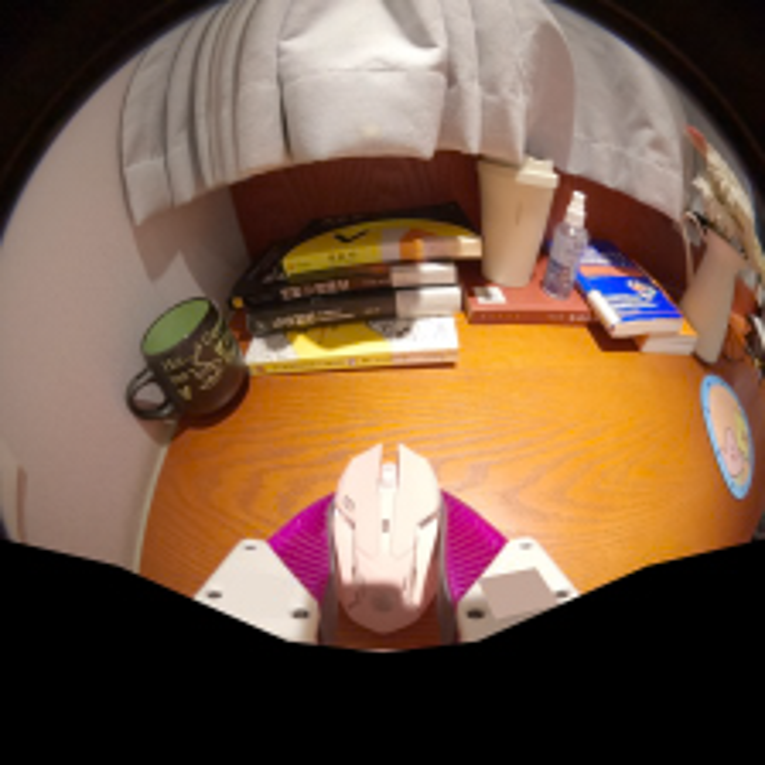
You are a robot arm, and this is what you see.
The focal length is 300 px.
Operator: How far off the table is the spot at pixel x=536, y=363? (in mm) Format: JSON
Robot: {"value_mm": 0}
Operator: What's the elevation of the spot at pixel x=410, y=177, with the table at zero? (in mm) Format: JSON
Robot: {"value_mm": 135}
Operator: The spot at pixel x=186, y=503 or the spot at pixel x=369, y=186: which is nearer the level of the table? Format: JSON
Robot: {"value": "spot at pixel x=186, y=503"}
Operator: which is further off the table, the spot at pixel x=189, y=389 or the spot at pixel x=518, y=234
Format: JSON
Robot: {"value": "spot at pixel x=518, y=234"}
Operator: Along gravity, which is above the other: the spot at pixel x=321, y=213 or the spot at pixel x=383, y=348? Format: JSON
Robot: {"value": "spot at pixel x=321, y=213"}
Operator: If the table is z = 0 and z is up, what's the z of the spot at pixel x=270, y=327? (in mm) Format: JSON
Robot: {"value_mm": 38}
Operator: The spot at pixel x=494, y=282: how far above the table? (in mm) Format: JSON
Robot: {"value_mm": 26}
